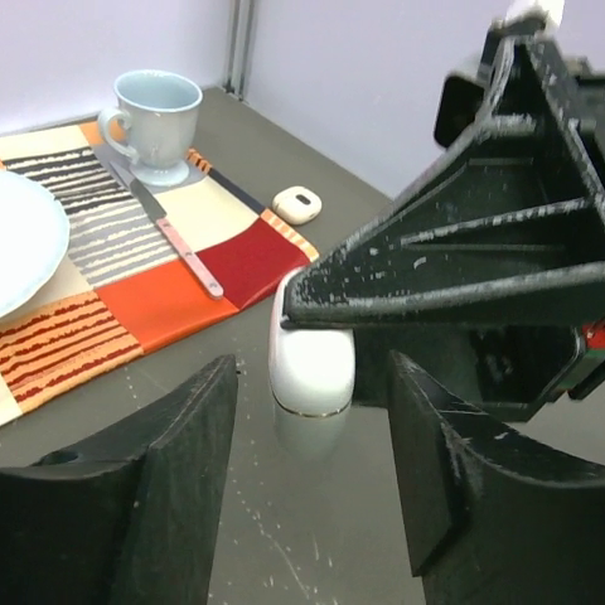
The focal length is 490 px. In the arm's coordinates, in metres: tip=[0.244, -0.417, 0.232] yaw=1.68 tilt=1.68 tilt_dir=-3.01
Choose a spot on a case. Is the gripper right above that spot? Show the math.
Case: at (311, 371)
Going straight down, the gripper lands at: (309, 366)
Gap right in the picture ~ -0.004 m
Gap up in the picture ~ -0.018 m
Picture right, in the arm's axes = (cos(yaw), sin(yaw)) = (cos(1.68), sin(1.68)) = (-0.109, 0.994)
Picture up, in the arm's axes = (-sin(yaw), cos(yaw)) = (-0.994, -0.109)
Move = gap right * picture right + gap up * picture up = -0.004 * (-0.109, 0.994) + (-0.018) * (-0.994, -0.109) = (0.018, -0.002) m
Goal = tip + move = (0.244, -0.417) + (0.018, -0.002) = (0.262, -0.419) m
Length of the move = sqrt(0.018**2 + (-0.002)**2) = 0.018 m
Lined up (within 0.02 m)? 0.018 < 0.02, so yes
